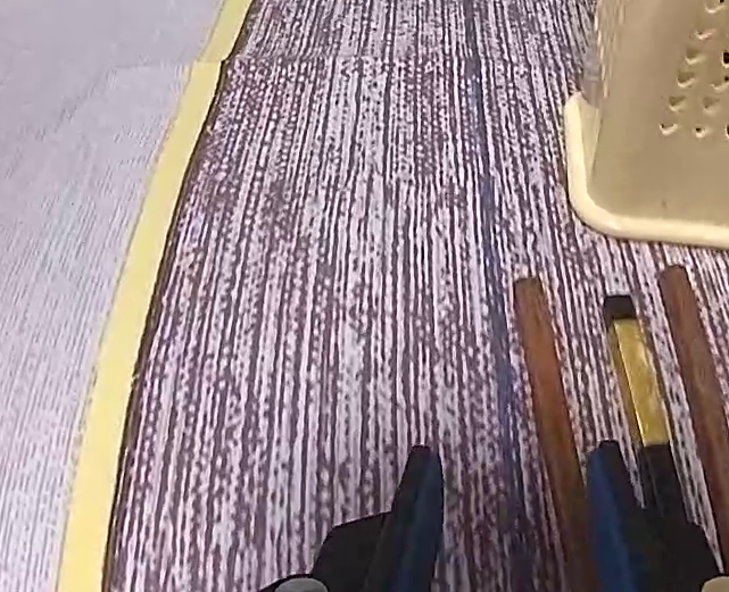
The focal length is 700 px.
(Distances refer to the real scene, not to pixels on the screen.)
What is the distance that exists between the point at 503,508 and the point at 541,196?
9.1 centimetres

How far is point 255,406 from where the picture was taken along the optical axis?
0.153 metres

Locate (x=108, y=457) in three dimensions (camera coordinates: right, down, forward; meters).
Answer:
(-0.058, 0.035, 0.146)

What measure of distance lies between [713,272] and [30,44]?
0.263 meters

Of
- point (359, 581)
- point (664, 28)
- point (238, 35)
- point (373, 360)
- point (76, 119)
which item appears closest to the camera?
point (359, 581)

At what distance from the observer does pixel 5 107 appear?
0.735 feet

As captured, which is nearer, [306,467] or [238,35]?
[306,467]

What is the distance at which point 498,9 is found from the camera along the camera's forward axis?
247 millimetres

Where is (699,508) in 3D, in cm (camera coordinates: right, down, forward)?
(6.9, 4.6, 13.1)

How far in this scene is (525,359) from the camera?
0.156 m

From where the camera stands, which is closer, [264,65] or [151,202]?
[151,202]

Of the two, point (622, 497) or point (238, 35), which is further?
point (238, 35)

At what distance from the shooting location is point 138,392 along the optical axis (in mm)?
155

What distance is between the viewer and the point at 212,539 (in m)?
0.134

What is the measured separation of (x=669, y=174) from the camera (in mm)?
161

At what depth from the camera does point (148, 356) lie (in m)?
0.161

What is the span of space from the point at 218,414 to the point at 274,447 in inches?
0.60

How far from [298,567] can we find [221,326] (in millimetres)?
61

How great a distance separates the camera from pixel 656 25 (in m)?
0.129

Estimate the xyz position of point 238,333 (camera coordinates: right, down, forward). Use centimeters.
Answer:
(-3.0, 0.9, 16.4)

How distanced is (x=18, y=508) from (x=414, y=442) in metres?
0.091

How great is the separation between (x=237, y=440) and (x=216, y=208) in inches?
2.71

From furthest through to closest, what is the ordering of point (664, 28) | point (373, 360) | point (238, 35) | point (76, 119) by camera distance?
point (238, 35)
point (76, 119)
point (373, 360)
point (664, 28)
